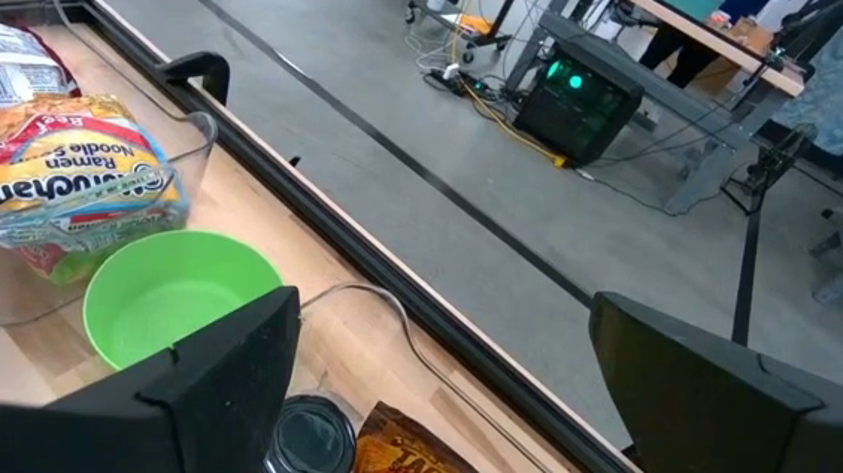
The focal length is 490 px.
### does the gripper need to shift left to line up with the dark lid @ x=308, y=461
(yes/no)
Yes.

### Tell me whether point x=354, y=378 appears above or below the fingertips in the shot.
Below.

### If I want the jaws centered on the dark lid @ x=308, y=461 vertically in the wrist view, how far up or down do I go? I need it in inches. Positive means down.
+4.3

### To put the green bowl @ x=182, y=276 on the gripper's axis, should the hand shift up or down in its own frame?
down

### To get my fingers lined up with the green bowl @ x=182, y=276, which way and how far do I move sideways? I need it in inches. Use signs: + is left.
+6.8

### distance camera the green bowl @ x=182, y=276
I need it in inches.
14.0

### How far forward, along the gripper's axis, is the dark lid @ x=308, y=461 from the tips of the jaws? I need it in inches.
2.4

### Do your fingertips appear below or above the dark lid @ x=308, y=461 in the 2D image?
Above.

